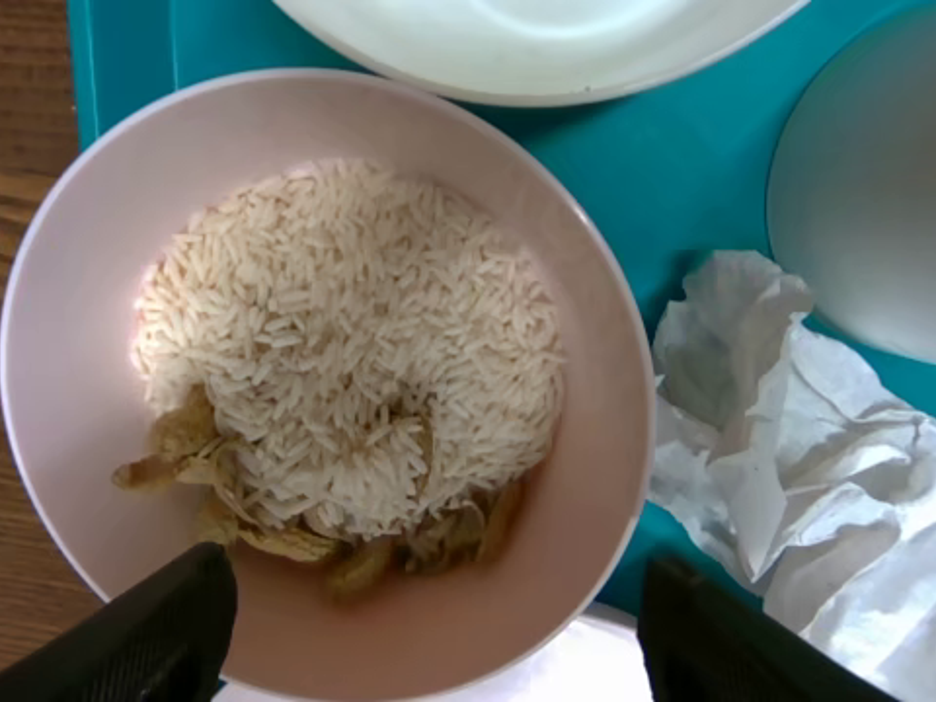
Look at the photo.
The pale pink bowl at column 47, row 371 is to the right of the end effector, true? no
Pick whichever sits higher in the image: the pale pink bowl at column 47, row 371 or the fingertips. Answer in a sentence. The pale pink bowl at column 47, row 371 is higher in the image.
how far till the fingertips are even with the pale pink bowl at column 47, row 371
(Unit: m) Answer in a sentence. The gripper's remaining advance to be level with the pale pink bowl at column 47, row 371 is 0.038 meters.
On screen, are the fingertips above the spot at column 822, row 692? Yes.
